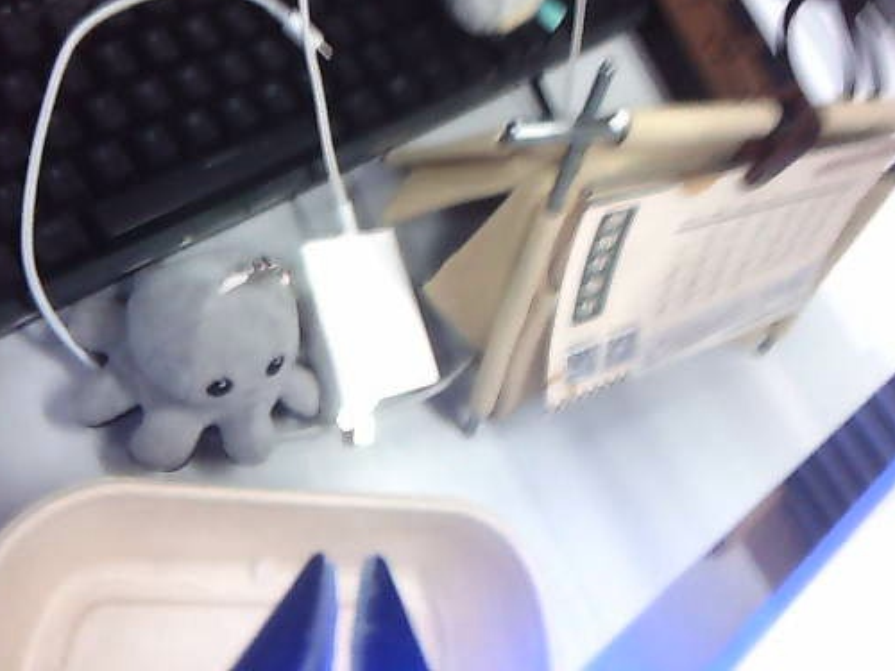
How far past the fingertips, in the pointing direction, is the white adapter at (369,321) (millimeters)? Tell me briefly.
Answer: 201 millimetres in the pointing direction.
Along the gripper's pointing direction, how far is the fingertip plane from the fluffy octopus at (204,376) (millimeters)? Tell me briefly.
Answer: Approx. 147 millimetres.
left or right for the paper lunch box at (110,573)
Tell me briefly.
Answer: Left, no doubt.
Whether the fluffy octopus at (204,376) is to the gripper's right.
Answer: No
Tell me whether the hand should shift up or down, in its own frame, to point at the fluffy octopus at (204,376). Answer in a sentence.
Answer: Go down.
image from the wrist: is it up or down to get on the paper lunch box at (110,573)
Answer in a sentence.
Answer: Camera frame says down.
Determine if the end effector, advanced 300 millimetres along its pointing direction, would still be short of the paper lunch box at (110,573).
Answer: No
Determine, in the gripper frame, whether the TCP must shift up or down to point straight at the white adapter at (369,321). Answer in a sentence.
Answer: It's down.
